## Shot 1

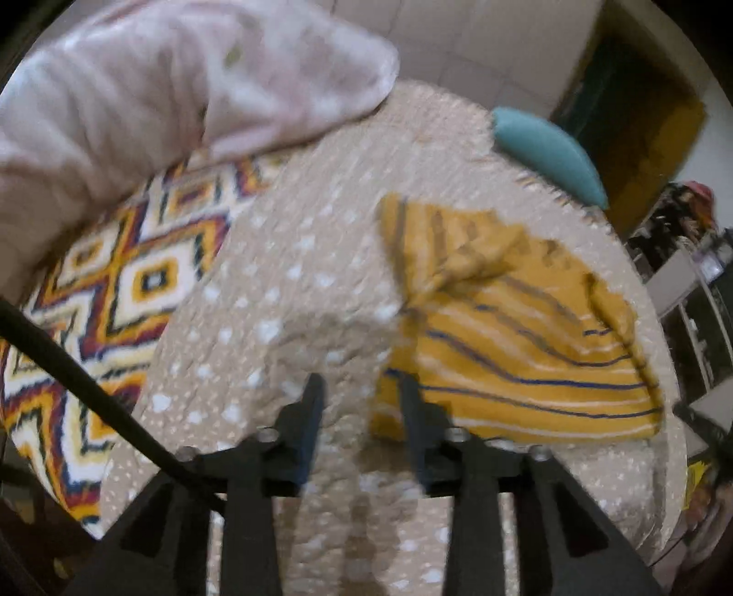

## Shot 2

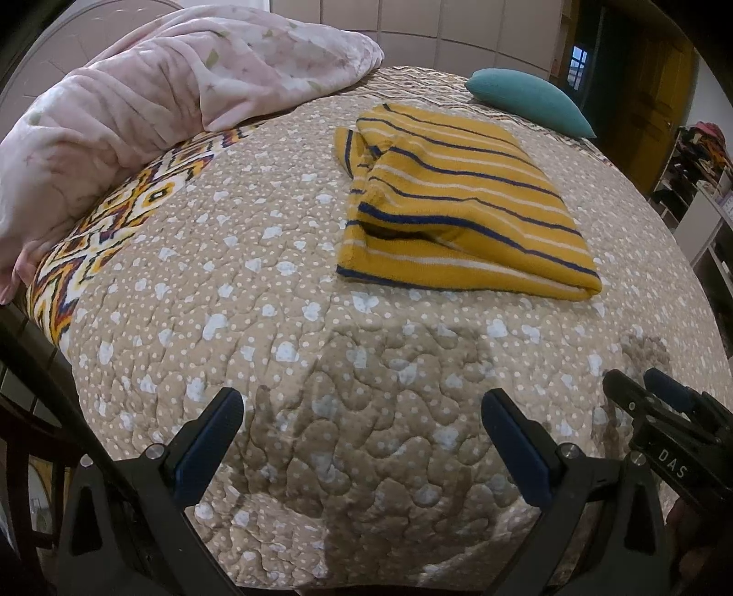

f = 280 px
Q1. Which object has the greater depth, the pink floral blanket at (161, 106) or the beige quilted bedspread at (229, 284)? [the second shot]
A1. The pink floral blanket

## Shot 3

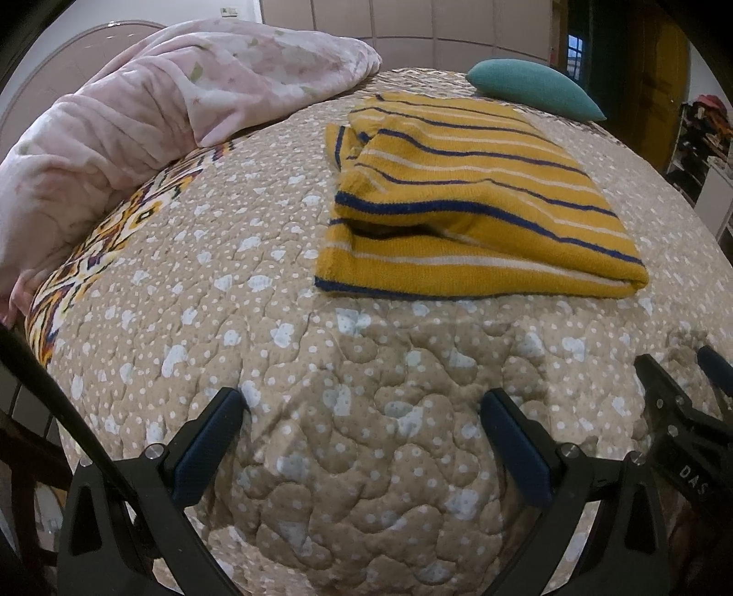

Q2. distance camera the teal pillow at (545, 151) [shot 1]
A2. Approximately 55.6 cm

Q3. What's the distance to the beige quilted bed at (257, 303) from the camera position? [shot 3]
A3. Approximately 13.7 cm

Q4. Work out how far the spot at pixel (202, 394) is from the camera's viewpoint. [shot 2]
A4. Approximately 12.8 cm

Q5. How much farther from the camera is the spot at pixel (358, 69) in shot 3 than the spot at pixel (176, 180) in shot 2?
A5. 32.2 cm

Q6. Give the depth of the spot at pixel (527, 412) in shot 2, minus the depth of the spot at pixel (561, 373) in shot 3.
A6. 2.7 cm

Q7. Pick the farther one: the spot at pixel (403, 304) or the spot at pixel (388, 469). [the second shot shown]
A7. The spot at pixel (403, 304)

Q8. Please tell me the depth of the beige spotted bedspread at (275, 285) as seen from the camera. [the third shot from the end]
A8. Approximately 21.5 cm

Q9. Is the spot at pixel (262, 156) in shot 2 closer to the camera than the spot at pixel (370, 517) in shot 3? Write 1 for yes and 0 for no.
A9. 0

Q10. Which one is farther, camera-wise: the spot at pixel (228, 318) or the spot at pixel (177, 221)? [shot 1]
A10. The spot at pixel (177, 221)

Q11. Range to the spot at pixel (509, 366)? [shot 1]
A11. Approximately 19.8 cm

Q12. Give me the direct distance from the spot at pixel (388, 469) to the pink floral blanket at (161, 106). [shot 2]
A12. Approximately 56.6 cm

